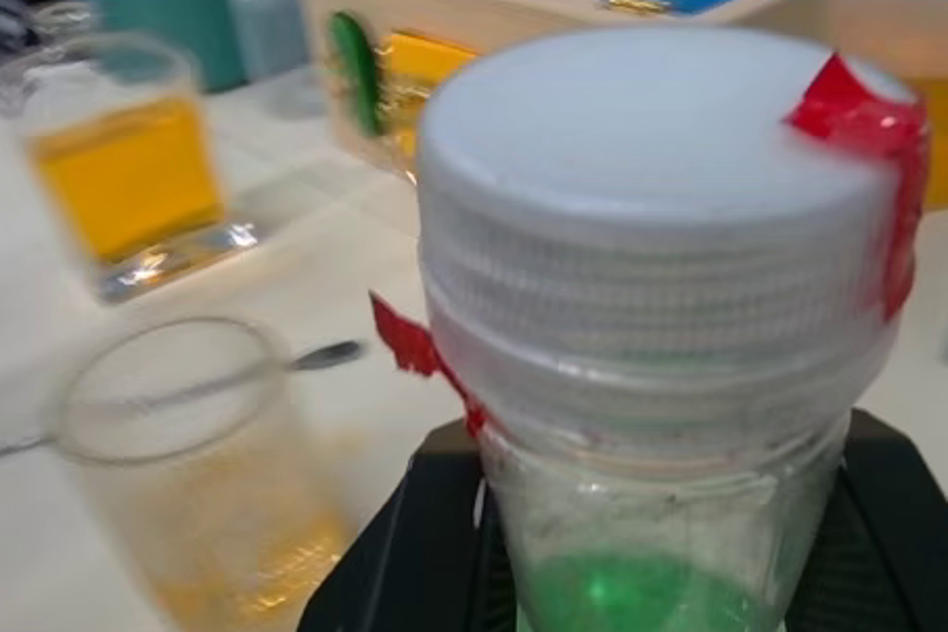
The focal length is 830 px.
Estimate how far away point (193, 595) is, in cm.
25.7
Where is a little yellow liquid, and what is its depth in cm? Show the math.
Pixel: (128, 176)
Edges: (60, 205), (206, 156)
Size in pixels = √((206 − 60)² + (205 − 156)²) = 154 px
Actual size ≈ 7.5 cm
Distance from the camera = focal length × actual size / size in pixels = 830 × 7.5 / 154 = 40.4 cm
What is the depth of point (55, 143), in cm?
39.1
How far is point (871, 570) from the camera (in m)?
0.06
